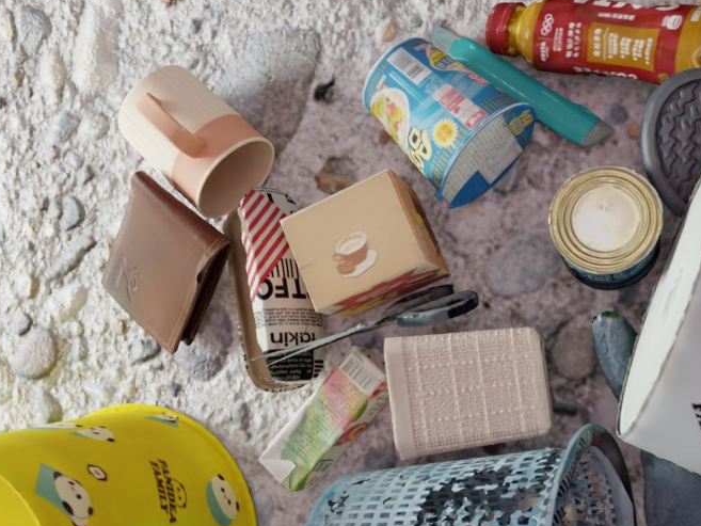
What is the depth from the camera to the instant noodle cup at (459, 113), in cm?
75.2
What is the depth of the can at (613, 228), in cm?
69.9
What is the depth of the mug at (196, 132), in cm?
79.5
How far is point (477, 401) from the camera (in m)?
0.686
